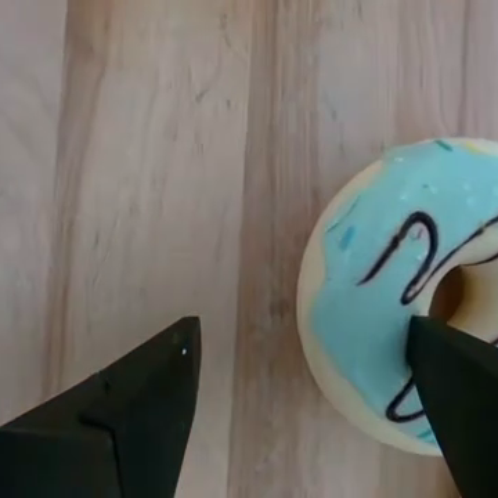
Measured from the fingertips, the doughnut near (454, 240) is 4.1 centimeters away.
